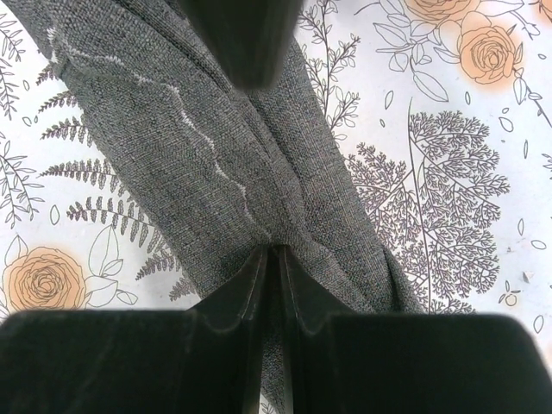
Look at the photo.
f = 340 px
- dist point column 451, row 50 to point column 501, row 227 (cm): 8.7
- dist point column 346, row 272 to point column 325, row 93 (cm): 8.4
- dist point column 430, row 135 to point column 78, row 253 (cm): 17.7
